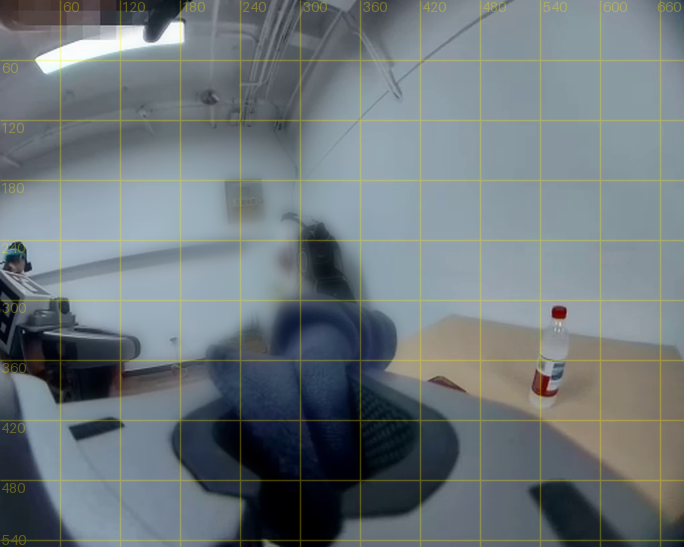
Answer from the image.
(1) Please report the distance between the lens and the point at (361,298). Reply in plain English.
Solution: Looks like 1.68 m.
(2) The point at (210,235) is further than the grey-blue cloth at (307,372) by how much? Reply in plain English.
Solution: That's about 1.89 m.
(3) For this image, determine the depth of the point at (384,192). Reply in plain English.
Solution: The camera is 1.30 m from the point at (384,192).
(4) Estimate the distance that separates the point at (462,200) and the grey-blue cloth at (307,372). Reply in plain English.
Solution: It comes to 1.05 m.
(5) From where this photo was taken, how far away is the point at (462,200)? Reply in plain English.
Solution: It's about 0.87 m away.
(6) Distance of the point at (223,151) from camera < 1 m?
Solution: No
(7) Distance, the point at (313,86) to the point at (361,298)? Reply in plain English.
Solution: Roughly 2.28 m in a straight line.
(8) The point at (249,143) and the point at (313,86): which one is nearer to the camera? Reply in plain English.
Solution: The point at (313,86) is the nearer one.
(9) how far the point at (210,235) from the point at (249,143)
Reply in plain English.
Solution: Somewhere around 1.35 m.
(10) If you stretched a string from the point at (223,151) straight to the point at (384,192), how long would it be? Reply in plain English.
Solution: Around 2.13 m.
